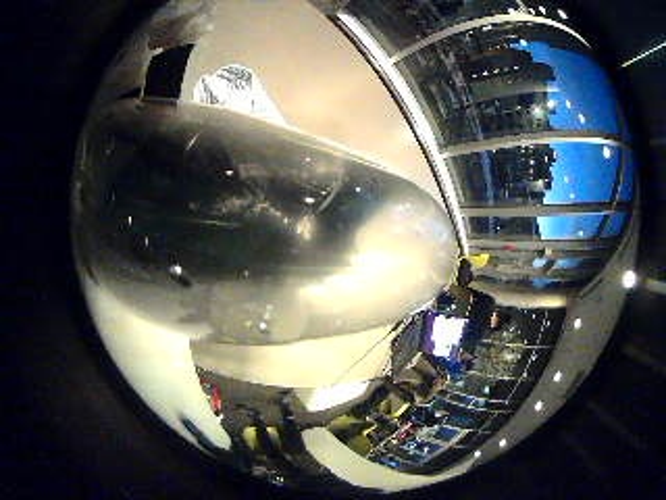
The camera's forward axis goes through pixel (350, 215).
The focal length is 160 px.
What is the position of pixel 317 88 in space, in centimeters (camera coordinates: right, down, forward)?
(-9.1, -30.1, 32.3)

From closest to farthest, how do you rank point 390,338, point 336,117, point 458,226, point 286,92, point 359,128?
point 286,92 < point 336,117 < point 359,128 < point 390,338 < point 458,226

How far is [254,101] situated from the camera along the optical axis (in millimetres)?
165

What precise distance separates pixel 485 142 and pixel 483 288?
13.339ft

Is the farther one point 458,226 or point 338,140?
point 458,226

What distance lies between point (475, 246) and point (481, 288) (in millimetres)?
1524

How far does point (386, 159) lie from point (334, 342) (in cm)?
56.5

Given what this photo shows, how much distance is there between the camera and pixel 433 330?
63.0 cm

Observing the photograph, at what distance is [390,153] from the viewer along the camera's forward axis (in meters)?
0.515

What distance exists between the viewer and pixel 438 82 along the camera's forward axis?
2.288 meters

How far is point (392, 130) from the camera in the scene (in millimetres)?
534

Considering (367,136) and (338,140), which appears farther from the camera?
(367,136)

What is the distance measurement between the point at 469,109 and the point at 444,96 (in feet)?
1.830

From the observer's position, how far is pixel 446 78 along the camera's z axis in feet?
7.103

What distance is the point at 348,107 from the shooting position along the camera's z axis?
1.286 feet

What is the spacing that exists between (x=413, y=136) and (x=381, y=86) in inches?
10.11

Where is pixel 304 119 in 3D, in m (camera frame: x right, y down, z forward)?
(-0.108, -0.197, 0.307)

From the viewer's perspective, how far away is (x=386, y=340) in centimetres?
47.9

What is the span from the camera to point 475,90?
207.2 cm

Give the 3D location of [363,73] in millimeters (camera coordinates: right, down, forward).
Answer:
(32, -474, 438)

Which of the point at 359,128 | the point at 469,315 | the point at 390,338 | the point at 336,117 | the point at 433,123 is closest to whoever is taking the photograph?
the point at 336,117

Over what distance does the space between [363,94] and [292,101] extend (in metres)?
0.257

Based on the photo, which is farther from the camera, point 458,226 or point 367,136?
point 458,226
